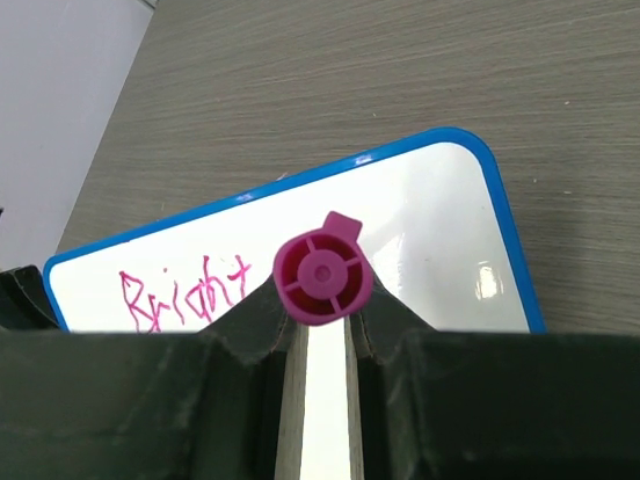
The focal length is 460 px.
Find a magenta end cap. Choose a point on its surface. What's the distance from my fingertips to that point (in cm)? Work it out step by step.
Where the fingertips would meet: pixel (327, 259), depth ≈ 14.9 cm
Magenta end cap: pixel (322, 271), depth ≈ 8.4 cm
Forward = object depth - fingertip depth = 8.4 - 14.9 = -6.5 cm
Right of the fingertips ≈ 0.0 cm
Down from the fingertips ≈ -0.6 cm
Total distance = √(forward² + right² + down²) = √((-6.5)² + 0.0² + (-0.6)²) = 6.5 cm
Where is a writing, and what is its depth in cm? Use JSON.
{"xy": [198, 303], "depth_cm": 25.6}
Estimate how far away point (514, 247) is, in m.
0.181
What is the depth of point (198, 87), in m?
0.586
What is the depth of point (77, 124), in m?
0.723
